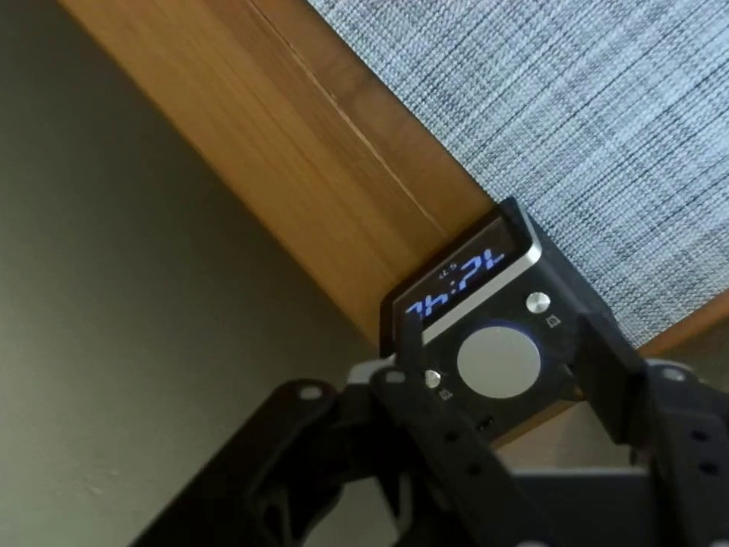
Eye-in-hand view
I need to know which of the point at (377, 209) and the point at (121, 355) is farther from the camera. Ranking the point at (377, 209) and the point at (121, 355) by depth, the farther comes out as the point at (121, 355).
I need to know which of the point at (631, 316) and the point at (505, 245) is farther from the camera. Ranking the point at (631, 316) and the point at (505, 245) by depth, the farther comes out as the point at (631, 316).
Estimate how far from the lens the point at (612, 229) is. The point at (612, 229) is at a depth of 0.291 meters.
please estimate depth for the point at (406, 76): In this image, the depth of the point at (406, 76) is roughly 0.289 meters.
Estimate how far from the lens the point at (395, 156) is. The distance between the camera and the point at (395, 156) comes out to 0.305 meters.
